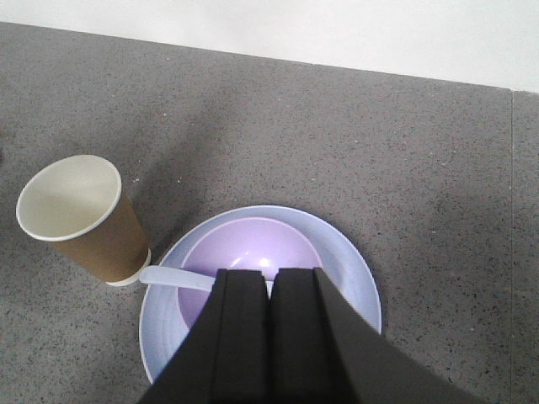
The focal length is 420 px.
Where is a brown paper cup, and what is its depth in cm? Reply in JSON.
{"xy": [73, 206], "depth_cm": 40.1}
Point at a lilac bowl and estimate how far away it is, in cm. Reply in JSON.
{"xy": [264, 244], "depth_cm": 41.6}
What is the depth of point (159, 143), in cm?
56.3
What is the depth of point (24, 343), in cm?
41.0
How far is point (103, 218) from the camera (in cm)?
34.5
